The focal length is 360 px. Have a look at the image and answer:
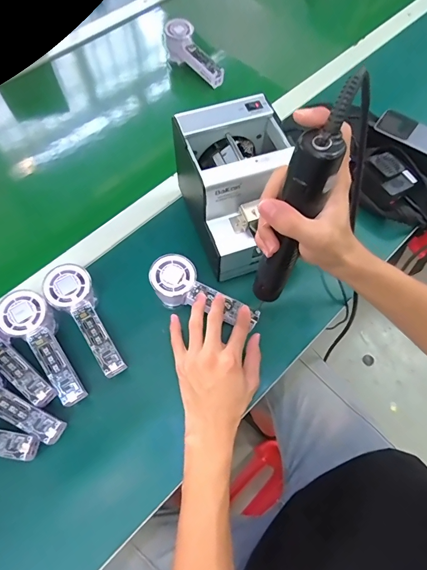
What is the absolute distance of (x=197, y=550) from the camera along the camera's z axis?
0.343 metres

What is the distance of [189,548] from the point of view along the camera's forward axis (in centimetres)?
34.6

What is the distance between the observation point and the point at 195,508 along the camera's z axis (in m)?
0.362

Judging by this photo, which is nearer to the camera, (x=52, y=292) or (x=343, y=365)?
(x=52, y=292)

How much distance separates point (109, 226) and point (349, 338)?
0.955m

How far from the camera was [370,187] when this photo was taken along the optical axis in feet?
1.840

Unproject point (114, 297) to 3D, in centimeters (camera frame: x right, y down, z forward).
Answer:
(-13.9, 1.8, 50.7)

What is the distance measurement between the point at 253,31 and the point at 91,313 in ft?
3.218

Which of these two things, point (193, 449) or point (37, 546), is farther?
point (37, 546)

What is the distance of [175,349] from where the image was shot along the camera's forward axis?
44.0 centimetres

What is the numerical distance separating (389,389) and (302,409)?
766mm

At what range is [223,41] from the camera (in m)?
1.054

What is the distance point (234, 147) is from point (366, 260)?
224 mm

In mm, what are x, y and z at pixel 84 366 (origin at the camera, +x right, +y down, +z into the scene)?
(-165, 103, 460)

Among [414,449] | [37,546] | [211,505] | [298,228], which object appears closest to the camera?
[298,228]

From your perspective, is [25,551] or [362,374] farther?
[362,374]

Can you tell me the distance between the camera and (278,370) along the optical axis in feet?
1.527

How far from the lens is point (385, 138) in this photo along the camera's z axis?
587mm

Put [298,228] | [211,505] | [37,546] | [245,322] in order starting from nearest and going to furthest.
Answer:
[298,228] → [211,505] → [245,322] → [37,546]

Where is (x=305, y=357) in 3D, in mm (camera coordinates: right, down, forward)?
(171, 134, 670)

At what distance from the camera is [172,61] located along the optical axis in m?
0.751

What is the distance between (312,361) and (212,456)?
0.347 metres

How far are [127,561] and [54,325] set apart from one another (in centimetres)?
37.4
